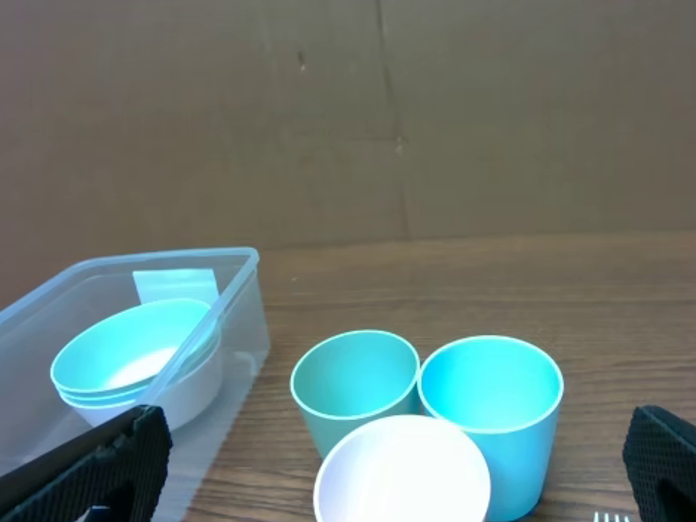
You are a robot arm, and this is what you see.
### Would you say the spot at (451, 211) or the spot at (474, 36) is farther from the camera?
the spot at (451, 211)

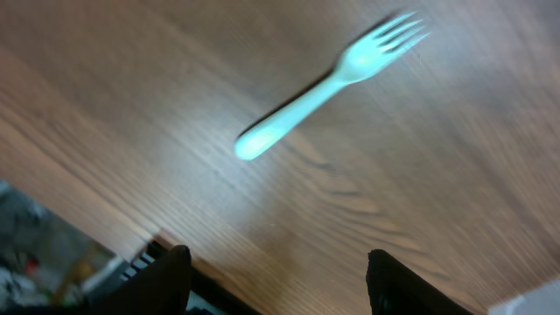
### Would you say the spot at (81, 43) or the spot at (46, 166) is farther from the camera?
the spot at (46, 166)

